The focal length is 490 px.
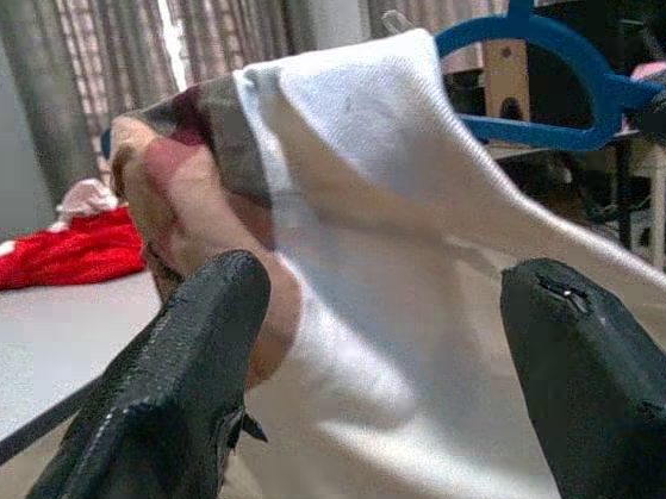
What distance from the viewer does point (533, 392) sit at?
0.282ft

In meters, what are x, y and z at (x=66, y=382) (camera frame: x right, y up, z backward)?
(-0.219, -0.109, -0.398)

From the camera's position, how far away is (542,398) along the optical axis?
82 millimetres

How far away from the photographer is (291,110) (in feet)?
0.580

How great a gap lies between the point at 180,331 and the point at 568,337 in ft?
0.191

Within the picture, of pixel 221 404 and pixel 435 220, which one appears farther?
pixel 435 220

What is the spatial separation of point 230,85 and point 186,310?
14.1 cm

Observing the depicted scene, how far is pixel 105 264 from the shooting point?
2.369ft

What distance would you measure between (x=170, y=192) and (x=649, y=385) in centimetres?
17.0

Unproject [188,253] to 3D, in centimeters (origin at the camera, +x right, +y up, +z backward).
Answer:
(-5.7, -0.1, -19.0)

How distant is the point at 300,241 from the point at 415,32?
0.083m

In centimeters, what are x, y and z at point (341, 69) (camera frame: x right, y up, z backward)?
(0.3, 6.2, -16.6)

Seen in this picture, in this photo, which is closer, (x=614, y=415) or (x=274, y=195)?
(x=614, y=415)

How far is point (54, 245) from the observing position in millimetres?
784

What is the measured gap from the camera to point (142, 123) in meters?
0.207

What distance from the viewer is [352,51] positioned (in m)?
0.166

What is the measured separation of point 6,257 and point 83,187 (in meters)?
0.173

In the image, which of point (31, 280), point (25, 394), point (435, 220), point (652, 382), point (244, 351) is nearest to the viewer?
point (652, 382)

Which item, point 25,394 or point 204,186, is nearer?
point 204,186

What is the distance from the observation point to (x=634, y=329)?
68 mm

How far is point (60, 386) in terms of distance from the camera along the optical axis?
39.3 cm

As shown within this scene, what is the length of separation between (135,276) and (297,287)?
1.973ft

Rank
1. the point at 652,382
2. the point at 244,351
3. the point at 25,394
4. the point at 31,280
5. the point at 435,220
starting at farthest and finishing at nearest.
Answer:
1. the point at 31,280
2. the point at 25,394
3. the point at 435,220
4. the point at 244,351
5. the point at 652,382
